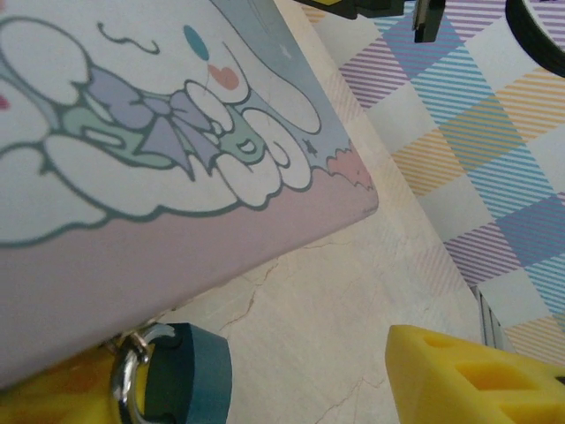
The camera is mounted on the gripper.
[request] From the viewpoint of this shot, is pixel (516, 253) under 80 cm away? Return a boolean.
[reply] True
[request] Is pixel (279, 303) nearer the camera than pixel (379, 320), or is it the reverse? Reply in plain English.
[reply] Pixel (279, 303), by the look of it.
[request] What's the camera depth reading for pixel (393, 364)? Roughly is fine. Reply in plain English.
[reply] Estimated at 9 cm.
[request] depth from camera for pixel (450, 279)
Roughly is fine. Reply in plain English.
[reply] Roughly 46 cm.
[request] So how far away from us is pixel (164, 382) in this picture? Roughly is fine. Reply in plain English.
[reply] About 8 cm from the camera.
[request] Say the depth of pixel (193, 383). Roughly is fine. Reply in plain English.
[reply] 8 cm, roughly.
[request] Tell me the distance between pixel (164, 382) and pixel (450, 279). Roughly is fine. Reply in plain English.
[reply] I get 46 cm.
